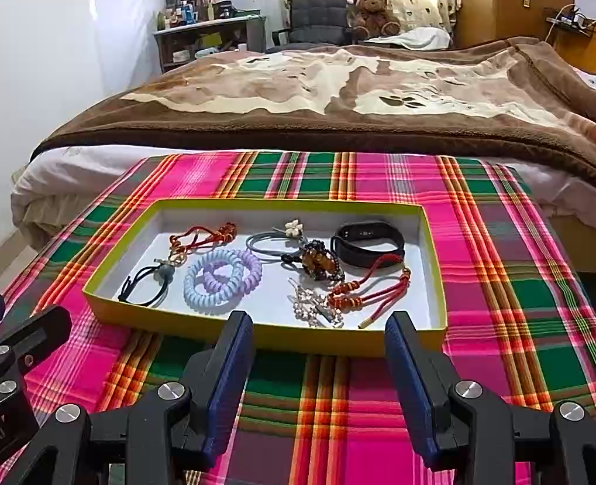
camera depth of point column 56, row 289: 30.6 centimetres
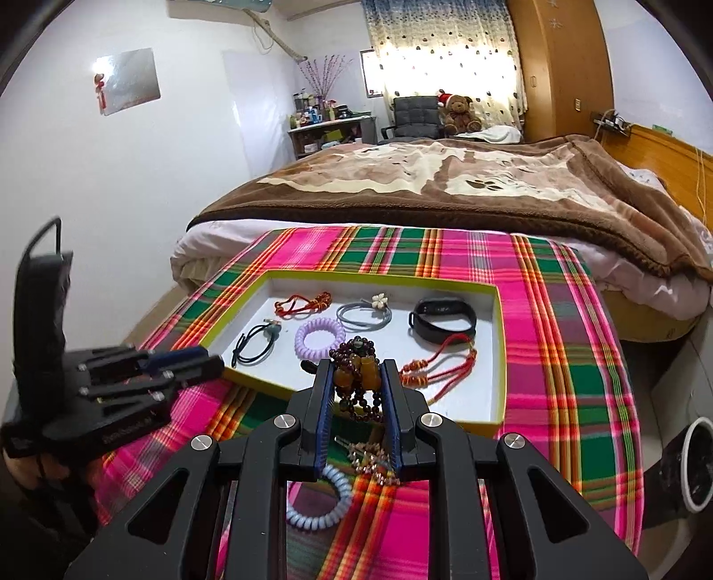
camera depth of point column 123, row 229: 97.1 centimetres
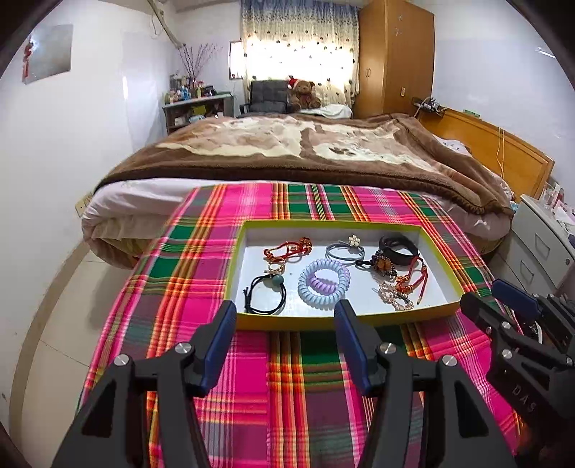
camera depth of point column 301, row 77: 201.1 centimetres
